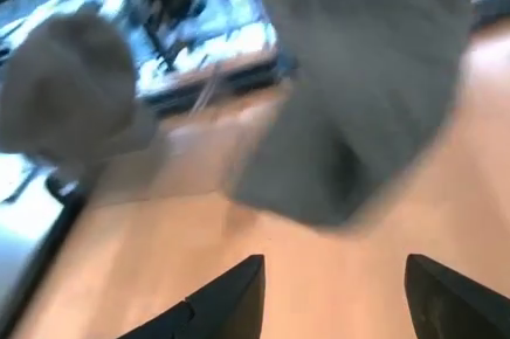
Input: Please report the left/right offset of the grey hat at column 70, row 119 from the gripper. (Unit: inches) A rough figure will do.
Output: 11 inches left, roughly.
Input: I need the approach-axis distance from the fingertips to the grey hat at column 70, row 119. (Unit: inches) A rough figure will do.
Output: 14 inches from the fingertips.
